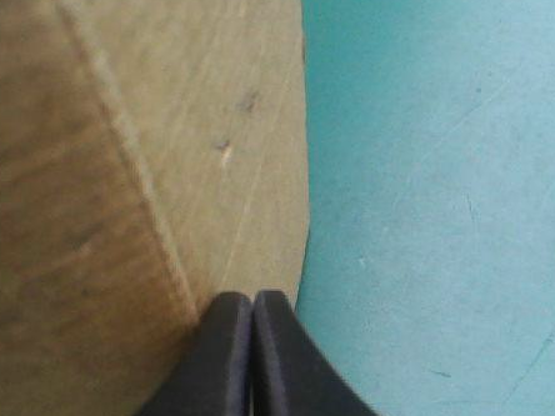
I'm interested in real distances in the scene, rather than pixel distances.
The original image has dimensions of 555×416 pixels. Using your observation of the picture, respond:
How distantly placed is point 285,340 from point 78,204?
0.129ft

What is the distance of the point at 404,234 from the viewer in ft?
0.819

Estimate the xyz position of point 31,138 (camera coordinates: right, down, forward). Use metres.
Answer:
(-0.029, -0.008, 0.072)

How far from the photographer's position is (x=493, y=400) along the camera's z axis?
0.221 metres

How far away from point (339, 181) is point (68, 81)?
20.0 cm

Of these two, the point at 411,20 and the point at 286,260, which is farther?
the point at 411,20

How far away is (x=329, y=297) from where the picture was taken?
0.241 metres

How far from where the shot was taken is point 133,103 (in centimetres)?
7.9

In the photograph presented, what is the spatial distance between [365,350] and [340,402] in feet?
0.504

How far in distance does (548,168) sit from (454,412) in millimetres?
104

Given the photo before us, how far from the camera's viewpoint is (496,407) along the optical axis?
220 mm

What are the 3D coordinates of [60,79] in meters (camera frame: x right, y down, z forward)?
(-0.025, -0.015, 0.068)

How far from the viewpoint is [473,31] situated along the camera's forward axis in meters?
0.287

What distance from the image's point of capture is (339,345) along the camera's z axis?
23.3cm

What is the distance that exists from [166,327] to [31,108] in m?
0.046

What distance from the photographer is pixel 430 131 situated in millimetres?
268

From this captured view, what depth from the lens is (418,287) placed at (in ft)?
0.787

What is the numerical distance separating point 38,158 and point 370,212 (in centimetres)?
19.3

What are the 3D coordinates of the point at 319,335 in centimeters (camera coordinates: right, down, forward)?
(1.5, 4.8, 23.6)
